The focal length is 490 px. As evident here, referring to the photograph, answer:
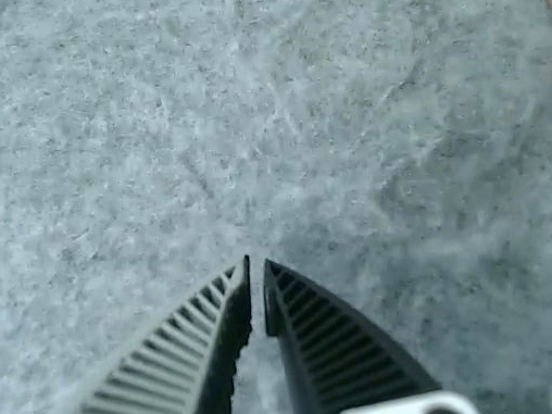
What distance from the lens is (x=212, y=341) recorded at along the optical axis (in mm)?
98

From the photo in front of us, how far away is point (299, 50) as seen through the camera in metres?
0.191

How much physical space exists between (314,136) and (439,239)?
0.057 metres

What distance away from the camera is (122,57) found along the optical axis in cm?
20.4

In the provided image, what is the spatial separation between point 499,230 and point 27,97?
0.187 meters

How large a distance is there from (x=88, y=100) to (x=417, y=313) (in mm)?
149

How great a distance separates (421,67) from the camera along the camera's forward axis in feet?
0.587

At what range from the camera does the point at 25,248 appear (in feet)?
0.601

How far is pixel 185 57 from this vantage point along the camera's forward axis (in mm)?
198

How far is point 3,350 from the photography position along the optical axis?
173 mm

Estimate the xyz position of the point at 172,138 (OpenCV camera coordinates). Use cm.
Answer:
(-3.9, -2.6, 18.7)

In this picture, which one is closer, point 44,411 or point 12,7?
point 44,411

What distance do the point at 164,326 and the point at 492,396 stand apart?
0.099m

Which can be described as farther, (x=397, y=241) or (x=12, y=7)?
(x=12, y=7)

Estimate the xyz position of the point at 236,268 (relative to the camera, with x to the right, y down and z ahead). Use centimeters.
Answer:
(-1.0, 1.5, 12.3)

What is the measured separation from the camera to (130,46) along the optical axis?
0.205m

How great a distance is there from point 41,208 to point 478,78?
0.167 metres

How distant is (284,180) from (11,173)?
0.106 m

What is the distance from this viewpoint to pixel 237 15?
0.201m

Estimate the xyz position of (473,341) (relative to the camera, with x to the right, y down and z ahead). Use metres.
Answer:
(0.060, 0.041, 0.147)
